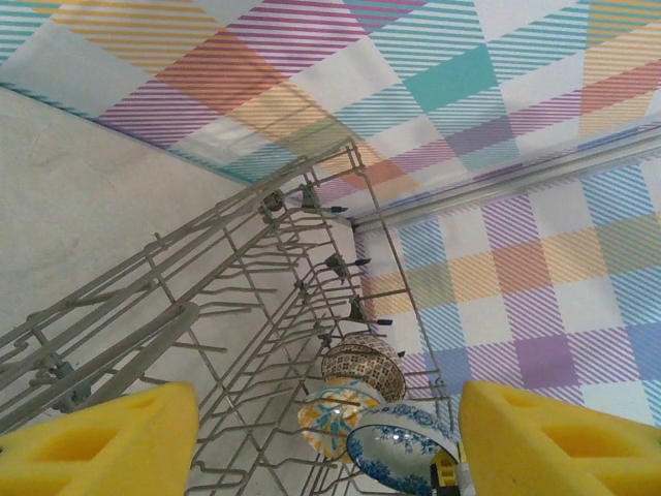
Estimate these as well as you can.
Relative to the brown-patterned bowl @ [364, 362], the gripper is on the left.
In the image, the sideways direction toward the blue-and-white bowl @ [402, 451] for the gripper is right.
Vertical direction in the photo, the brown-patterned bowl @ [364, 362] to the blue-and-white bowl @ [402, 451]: down.
